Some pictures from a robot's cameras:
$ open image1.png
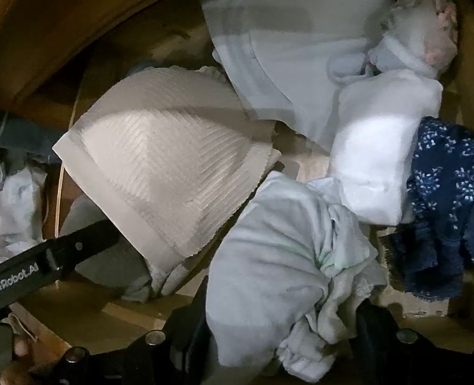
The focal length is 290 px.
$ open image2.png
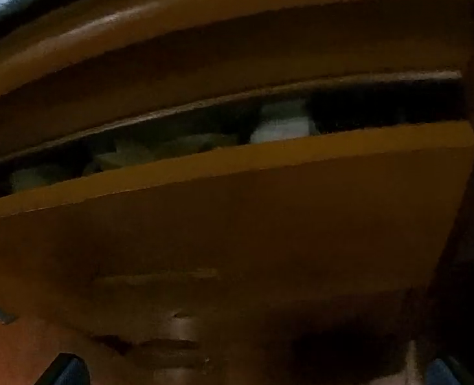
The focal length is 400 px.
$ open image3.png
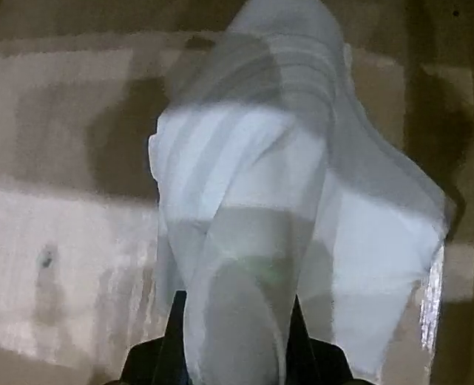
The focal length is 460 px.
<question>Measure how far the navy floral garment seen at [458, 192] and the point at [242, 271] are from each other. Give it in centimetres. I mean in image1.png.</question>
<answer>I get 9.6 centimetres.</answer>
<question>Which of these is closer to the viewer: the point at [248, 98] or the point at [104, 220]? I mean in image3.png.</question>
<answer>The nearer one is the point at [248, 98].</answer>
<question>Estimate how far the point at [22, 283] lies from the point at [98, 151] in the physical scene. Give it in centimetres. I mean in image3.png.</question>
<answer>Around 8.6 centimetres, point to point.</answer>
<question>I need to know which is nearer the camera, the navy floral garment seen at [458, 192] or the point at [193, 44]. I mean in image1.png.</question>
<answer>The navy floral garment seen at [458, 192] is closer to the camera.</answer>
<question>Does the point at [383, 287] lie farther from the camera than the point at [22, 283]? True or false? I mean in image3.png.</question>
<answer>false</answer>
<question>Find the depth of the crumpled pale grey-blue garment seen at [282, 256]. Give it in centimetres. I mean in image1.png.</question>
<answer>9.5 centimetres or so.</answer>
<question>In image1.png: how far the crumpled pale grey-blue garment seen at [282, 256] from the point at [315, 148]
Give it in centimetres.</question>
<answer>Straight line: 12.6 centimetres.</answer>
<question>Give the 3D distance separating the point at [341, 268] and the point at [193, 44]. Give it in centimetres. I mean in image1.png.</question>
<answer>I get 28.0 centimetres.</answer>
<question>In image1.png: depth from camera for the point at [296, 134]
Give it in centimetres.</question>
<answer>Depth: 21.0 centimetres.</answer>
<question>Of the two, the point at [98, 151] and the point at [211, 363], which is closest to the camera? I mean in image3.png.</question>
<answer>Pretty sure it's the point at [211, 363].</answer>
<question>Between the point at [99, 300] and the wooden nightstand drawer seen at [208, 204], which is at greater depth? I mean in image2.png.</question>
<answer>The point at [99, 300] is deeper.</answer>
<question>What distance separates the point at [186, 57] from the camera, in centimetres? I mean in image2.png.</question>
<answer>Close to 17.5 centimetres.</answer>
